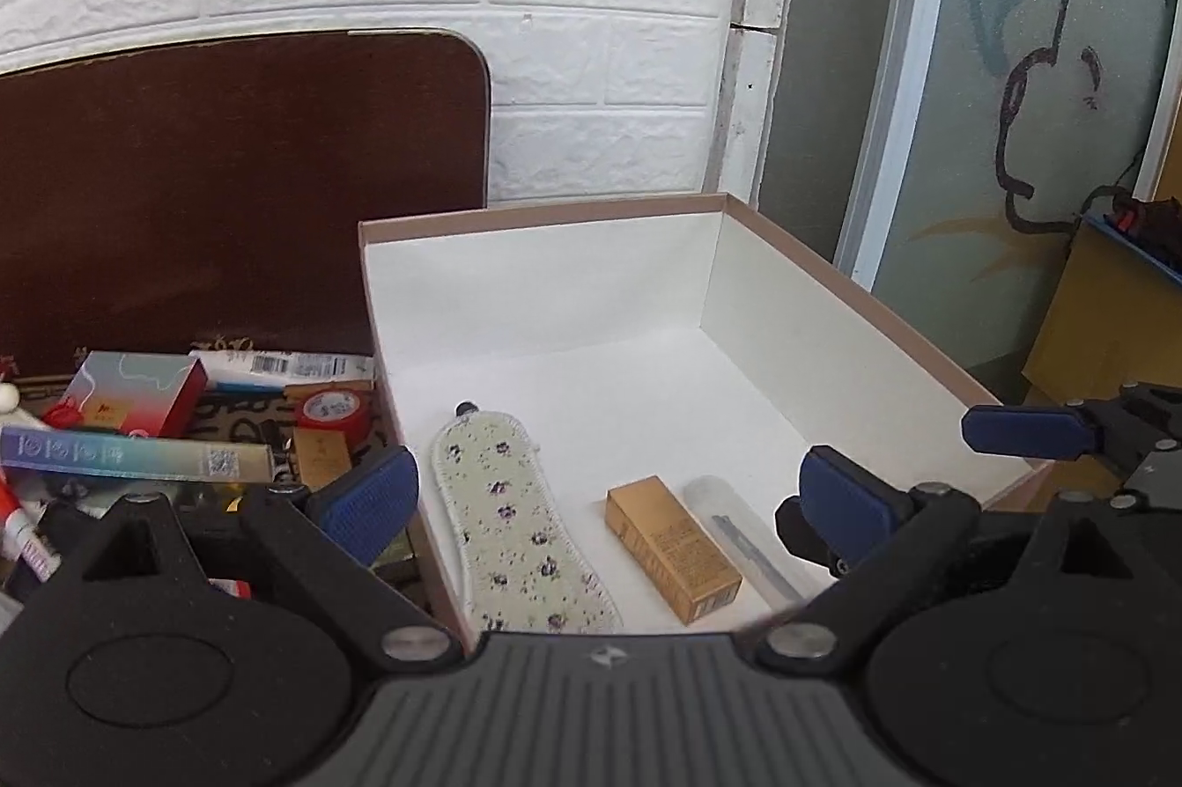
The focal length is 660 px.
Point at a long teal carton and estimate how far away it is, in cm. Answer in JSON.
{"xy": [133, 455], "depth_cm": 24.3}
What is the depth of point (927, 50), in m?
0.540
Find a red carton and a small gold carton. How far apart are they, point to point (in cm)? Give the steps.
Red carton: at (137, 393), depth ≈ 32.0 cm
Small gold carton: at (672, 539), depth ≈ 31.6 cm
Offset in the image plane ≈ 32.4 cm
Depth offset = 32.0 − 31.6 = 0.4 cm
Straight-line distance = √(offset in the image plane² + depth offset²) = √(32.4² + 0.4²) = 32.4 cm
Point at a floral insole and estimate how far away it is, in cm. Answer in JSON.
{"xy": [520, 525], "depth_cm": 32.0}
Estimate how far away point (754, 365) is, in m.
0.468
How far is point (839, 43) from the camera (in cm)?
159.3
